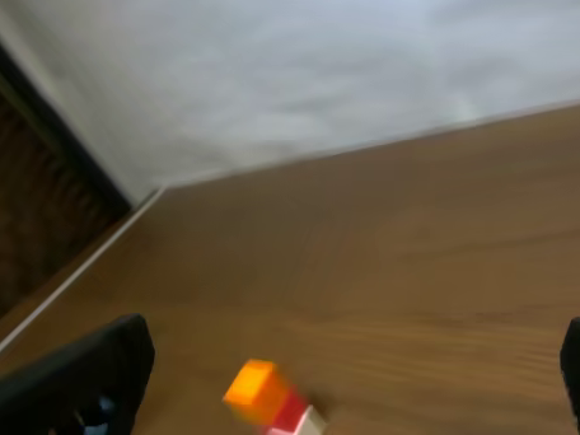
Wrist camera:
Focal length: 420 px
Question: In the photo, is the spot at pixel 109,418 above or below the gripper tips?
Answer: Below

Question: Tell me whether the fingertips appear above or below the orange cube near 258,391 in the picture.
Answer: Above

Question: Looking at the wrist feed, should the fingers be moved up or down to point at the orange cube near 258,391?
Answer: Down

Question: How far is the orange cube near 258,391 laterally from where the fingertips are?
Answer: 65 millimeters to the left

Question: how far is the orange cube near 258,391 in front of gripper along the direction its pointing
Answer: 114 millimeters

